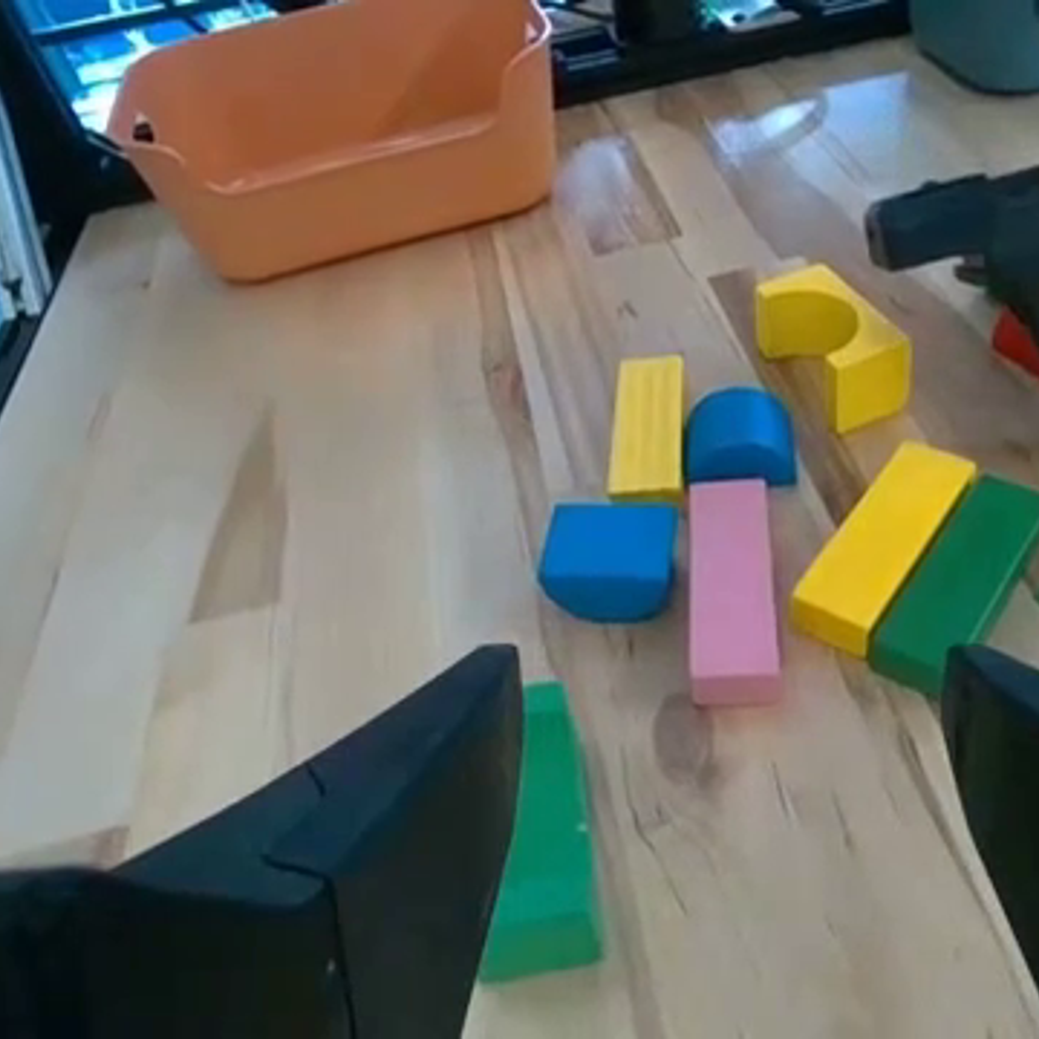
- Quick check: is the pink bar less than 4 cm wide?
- Yep
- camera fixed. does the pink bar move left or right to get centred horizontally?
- Left
